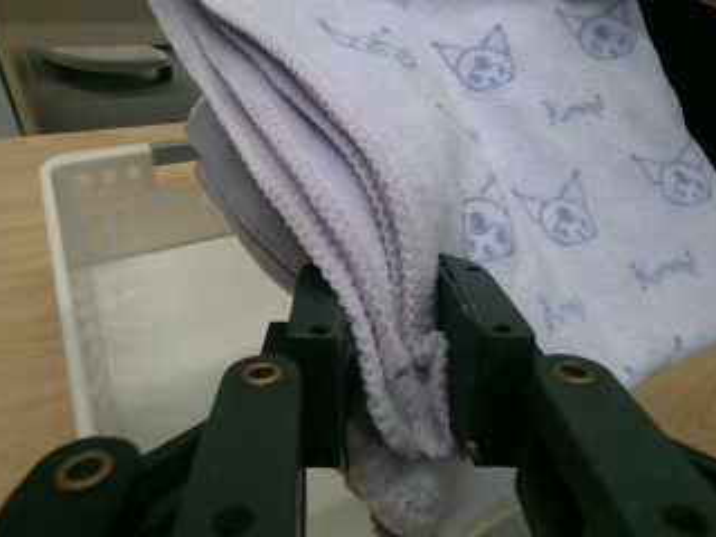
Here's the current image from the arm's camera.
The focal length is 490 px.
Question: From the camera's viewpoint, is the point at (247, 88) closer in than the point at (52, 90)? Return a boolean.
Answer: true

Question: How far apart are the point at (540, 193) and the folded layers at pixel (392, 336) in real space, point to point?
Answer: ~9.2 cm

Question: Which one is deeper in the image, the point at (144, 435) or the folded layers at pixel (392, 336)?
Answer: the point at (144, 435)

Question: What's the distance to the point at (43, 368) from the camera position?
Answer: ~27.8 cm

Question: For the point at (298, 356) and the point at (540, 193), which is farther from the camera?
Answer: the point at (540, 193)

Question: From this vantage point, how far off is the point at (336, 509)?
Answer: ~24.8 cm

